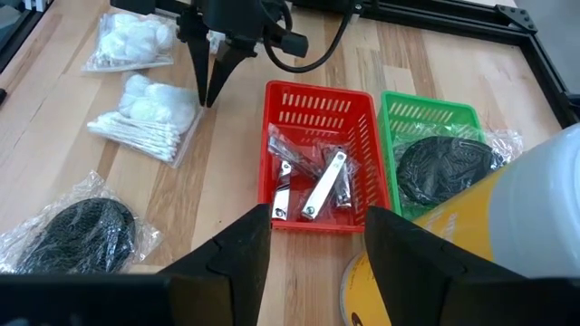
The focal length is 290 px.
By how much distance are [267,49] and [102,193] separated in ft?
0.696

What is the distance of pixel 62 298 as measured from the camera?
35mm

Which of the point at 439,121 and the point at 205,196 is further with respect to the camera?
the point at 439,121

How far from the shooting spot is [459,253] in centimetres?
6.7

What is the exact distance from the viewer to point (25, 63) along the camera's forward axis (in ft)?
1.071

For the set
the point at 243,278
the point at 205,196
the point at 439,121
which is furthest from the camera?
the point at 439,121

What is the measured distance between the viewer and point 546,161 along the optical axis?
98 millimetres

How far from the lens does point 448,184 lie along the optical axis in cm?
28.6

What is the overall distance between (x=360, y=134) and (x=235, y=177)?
0.471 ft

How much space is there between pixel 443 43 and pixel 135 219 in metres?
0.514

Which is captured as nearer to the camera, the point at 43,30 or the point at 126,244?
the point at 126,244

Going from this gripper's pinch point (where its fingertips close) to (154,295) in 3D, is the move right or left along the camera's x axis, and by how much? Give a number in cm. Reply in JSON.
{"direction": "left", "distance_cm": 2.7}

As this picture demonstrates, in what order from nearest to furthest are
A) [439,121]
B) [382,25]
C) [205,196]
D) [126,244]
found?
[126,244], [205,196], [439,121], [382,25]

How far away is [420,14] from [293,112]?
31.9 centimetres

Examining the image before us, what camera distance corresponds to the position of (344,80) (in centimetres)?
40.1

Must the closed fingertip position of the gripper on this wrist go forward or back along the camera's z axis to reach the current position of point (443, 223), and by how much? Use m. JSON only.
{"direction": "forward", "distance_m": 0.028}

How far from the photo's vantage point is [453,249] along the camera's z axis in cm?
6.9

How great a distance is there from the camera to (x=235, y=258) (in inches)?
2.54

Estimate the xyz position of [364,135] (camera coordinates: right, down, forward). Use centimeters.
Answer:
(8.0, -3.1, 31.6)

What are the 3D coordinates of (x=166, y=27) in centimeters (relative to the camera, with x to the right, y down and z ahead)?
(-15.9, -17.5, 37.2)

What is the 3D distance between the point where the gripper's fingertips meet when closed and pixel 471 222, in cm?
6.2

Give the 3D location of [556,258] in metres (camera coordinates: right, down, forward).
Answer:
(0.075, 0.026, 0.081)

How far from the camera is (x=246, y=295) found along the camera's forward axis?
0.236 ft

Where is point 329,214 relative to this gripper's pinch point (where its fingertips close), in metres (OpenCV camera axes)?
(0.028, 0.032, 0.187)

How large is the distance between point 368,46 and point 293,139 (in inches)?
8.60

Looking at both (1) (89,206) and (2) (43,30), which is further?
(2) (43,30)

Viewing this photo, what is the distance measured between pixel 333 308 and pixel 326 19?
407 millimetres
